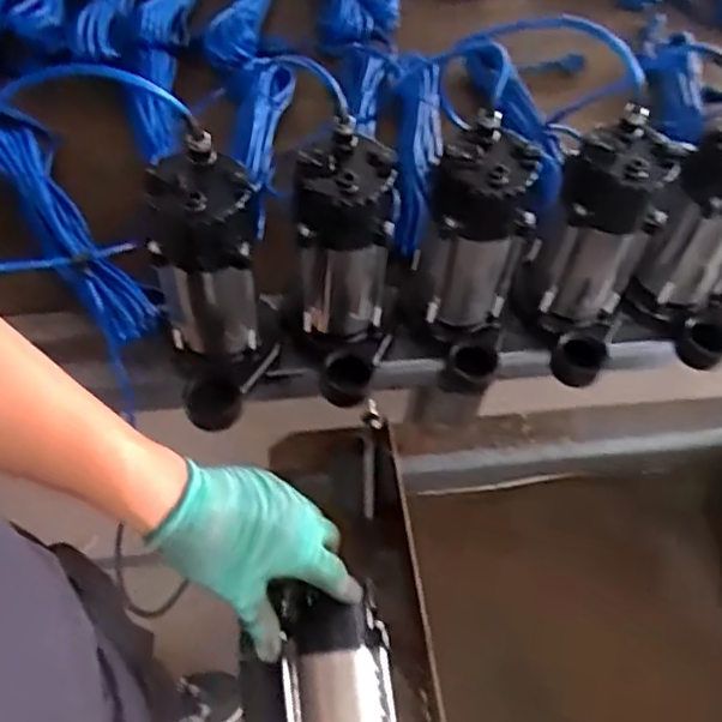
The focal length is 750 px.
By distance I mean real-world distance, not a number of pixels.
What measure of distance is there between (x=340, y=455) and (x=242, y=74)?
21.99 inches

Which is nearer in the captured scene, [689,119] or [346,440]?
[346,440]

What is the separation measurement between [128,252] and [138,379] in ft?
0.530

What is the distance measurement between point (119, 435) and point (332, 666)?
23.2 centimetres

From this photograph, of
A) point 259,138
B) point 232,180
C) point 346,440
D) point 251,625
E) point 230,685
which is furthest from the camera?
point 230,685

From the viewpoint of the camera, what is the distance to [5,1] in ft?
3.500

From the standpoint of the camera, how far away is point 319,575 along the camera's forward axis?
537mm

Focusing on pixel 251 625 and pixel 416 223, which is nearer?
pixel 251 625

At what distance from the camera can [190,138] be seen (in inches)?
24.33

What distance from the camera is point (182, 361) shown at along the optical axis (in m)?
0.759

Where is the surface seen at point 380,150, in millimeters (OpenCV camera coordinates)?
(18, -186, 660)

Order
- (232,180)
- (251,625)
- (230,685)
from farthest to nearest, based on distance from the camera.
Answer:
1. (230,685)
2. (232,180)
3. (251,625)

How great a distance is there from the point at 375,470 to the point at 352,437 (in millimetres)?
57

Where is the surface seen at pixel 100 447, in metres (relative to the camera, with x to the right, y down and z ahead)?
(-0.169, 0.056, 0.482)

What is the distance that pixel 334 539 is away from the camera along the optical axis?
0.555 m

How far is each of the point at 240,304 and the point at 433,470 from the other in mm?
266

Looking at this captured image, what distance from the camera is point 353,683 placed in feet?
1.807

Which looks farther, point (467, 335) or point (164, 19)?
point (164, 19)

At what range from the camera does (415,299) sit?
2.794 ft

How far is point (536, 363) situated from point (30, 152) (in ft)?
2.189

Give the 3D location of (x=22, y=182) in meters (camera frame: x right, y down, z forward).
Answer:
(-0.393, -0.207, 0.866)

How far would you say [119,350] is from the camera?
2.534ft

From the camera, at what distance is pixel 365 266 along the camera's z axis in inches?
30.41
